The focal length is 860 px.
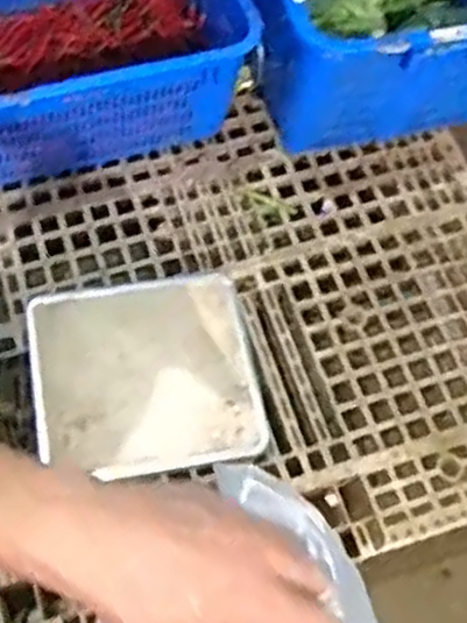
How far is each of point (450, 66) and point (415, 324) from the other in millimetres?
431

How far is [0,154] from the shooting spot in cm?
137.2

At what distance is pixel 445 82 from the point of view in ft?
4.575

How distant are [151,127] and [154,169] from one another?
9.4cm

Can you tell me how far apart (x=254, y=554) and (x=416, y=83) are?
1078 millimetres

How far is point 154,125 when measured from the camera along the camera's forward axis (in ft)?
4.791

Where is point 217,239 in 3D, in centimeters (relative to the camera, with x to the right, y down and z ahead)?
(-3.0, -12.8, 150.0)

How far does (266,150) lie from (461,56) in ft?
1.274

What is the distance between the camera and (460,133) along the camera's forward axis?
1.765m

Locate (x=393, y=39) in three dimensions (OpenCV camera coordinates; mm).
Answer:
(241, -413, 1281)

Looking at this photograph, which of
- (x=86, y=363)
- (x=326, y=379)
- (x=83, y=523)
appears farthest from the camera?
(x=326, y=379)

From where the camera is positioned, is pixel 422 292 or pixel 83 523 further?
pixel 422 292

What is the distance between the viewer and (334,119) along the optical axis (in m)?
1.516

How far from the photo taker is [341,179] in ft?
5.136

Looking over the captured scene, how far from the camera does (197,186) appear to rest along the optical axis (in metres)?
1.536

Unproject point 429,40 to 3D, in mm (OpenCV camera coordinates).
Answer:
(296, -412, 1288)

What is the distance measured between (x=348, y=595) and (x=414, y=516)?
634mm

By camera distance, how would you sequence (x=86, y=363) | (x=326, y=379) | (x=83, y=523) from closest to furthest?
1. (x=83, y=523)
2. (x=86, y=363)
3. (x=326, y=379)

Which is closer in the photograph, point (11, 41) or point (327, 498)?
point (327, 498)

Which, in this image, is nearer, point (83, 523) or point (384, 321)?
point (83, 523)

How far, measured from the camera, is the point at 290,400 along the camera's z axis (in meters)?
1.423

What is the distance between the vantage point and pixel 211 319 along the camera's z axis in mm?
1325

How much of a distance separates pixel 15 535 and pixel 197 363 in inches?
34.32
